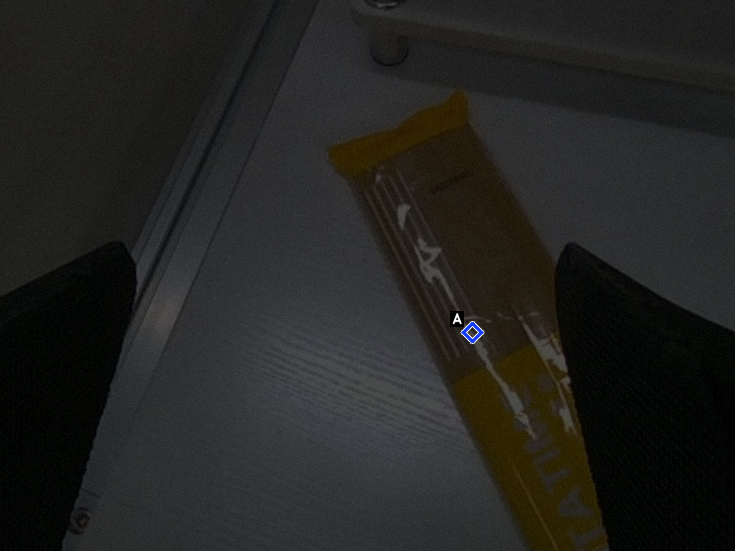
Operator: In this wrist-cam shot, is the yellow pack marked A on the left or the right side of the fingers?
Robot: Right
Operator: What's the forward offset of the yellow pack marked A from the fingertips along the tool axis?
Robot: 3.9 inches
